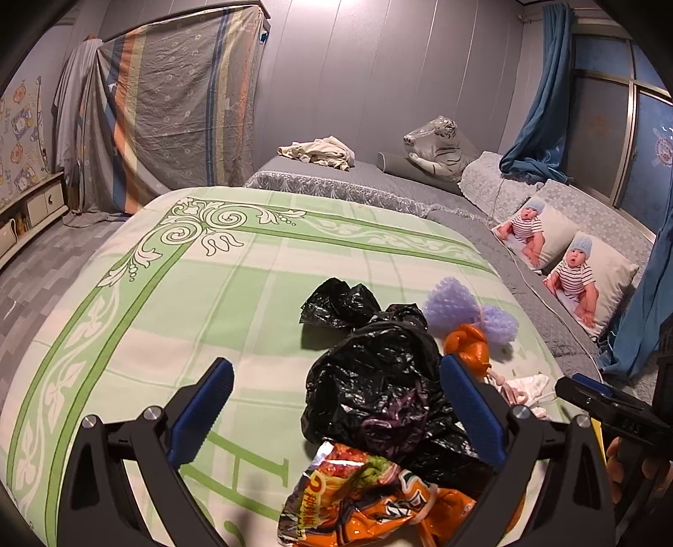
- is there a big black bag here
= Yes.
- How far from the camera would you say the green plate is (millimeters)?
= Not found.
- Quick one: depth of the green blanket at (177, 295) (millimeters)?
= 246
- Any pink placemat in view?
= No.
